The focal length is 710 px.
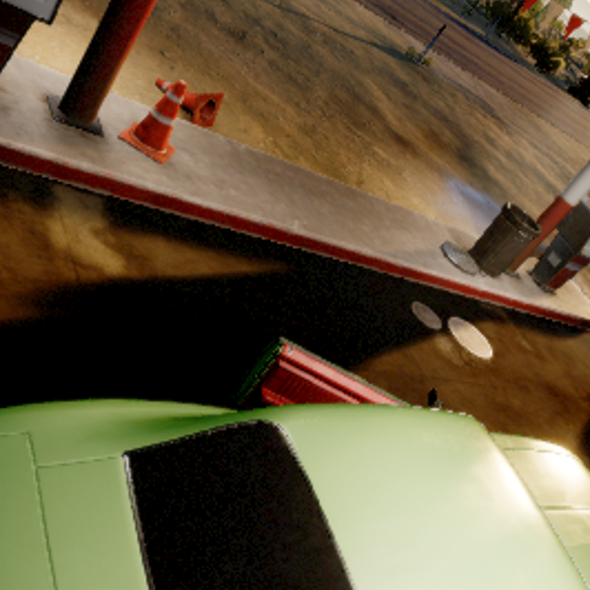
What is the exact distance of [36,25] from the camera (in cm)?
795

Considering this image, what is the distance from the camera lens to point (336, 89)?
40.2ft

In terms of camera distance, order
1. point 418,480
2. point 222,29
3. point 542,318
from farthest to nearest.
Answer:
1. point 222,29
2. point 542,318
3. point 418,480

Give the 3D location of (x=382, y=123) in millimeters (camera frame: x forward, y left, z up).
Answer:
(12417, -1625, 2985)

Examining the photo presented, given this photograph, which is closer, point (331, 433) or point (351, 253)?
point (331, 433)

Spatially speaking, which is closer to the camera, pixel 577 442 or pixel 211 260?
pixel 211 260

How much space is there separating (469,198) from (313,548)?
1078cm

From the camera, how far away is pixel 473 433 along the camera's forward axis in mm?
3744

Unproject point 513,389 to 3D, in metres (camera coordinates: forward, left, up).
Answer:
(7.86, -2.56, -1.10)

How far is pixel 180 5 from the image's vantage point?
35.6 ft

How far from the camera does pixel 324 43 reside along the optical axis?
45.4ft

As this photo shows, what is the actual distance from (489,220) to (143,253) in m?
7.94

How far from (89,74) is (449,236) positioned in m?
5.33

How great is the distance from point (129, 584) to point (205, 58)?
8474 mm

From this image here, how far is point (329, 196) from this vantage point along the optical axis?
853 centimetres

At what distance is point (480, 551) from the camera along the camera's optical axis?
295 centimetres

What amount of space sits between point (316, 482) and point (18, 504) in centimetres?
102

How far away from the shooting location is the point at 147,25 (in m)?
9.60

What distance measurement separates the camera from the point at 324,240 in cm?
761

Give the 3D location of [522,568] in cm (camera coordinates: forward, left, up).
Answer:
(302, -103, -124)

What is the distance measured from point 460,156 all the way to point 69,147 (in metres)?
9.41

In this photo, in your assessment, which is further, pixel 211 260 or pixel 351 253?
pixel 351 253

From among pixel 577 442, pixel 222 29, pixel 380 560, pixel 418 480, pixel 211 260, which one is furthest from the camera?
pixel 222 29
